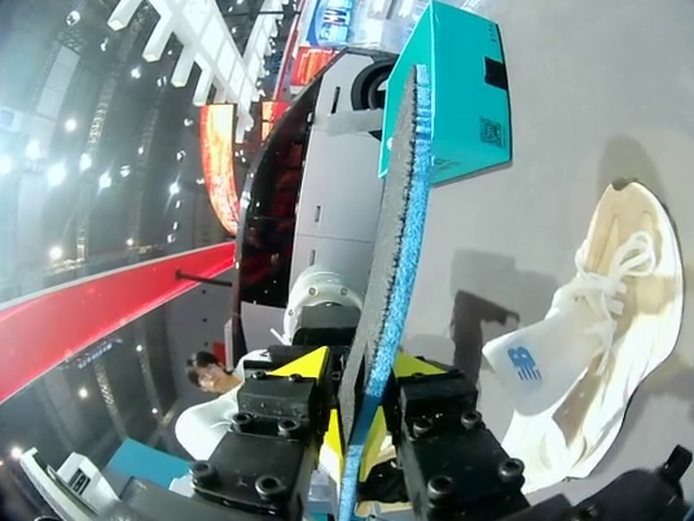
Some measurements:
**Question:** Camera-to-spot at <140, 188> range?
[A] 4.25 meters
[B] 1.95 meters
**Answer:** [A] 4.25 meters

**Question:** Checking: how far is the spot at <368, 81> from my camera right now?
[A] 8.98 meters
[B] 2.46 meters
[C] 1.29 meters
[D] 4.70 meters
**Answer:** [B] 2.46 meters

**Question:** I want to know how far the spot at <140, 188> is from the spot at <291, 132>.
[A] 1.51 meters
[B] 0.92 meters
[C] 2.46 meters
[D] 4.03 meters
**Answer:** [D] 4.03 meters

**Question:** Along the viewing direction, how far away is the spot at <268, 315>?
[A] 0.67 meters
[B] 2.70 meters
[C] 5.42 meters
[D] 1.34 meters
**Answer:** [B] 2.70 meters

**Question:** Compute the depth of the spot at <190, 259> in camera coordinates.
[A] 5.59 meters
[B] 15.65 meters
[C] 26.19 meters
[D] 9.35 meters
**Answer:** [A] 5.59 meters

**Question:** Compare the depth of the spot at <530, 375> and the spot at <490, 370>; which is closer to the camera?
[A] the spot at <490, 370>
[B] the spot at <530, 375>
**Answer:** [B] the spot at <530, 375>

